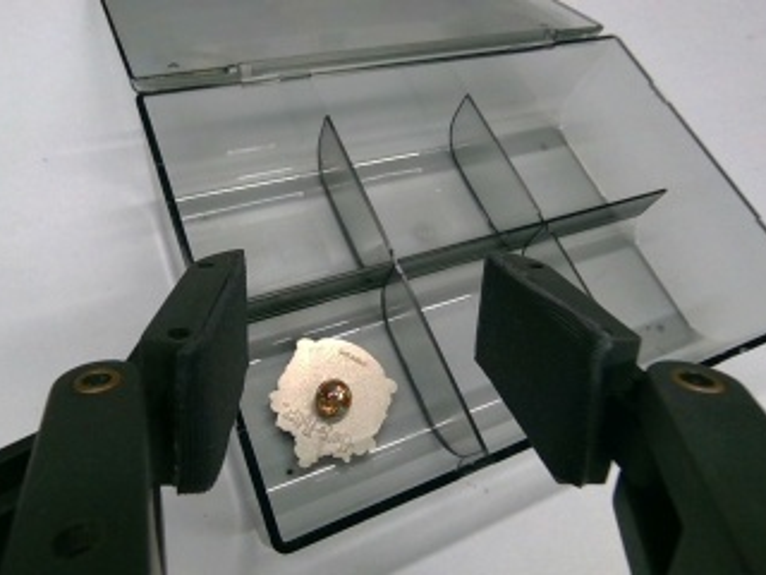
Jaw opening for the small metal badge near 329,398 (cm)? Best guess: 3.2 centimetres.
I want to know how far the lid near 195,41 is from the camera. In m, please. It's about 0.175 metres away.
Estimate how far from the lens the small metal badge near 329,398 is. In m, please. Depth: 0.153 metres.
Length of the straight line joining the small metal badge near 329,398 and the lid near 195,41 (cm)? Approximately 12.7 centimetres.
